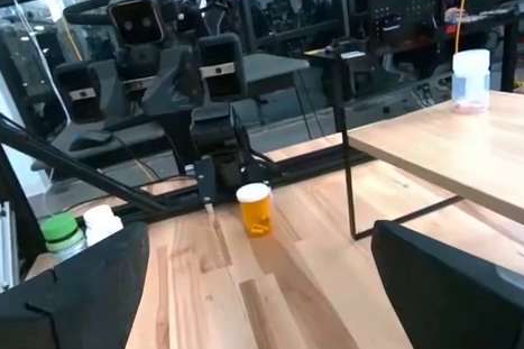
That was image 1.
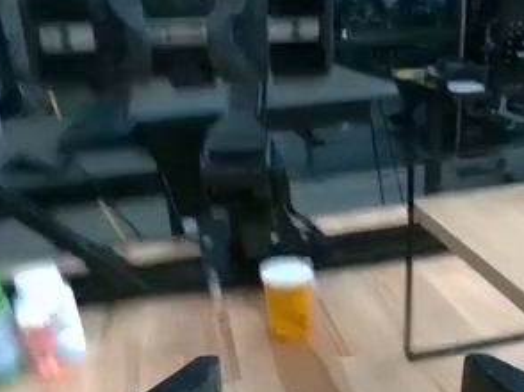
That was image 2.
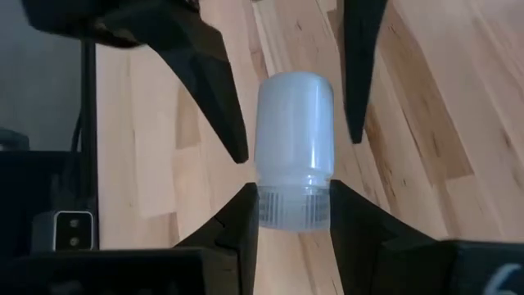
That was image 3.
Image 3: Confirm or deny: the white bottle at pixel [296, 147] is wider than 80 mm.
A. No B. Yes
A
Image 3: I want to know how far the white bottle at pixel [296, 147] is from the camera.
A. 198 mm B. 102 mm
B
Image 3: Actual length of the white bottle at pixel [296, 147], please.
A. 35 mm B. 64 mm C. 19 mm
B
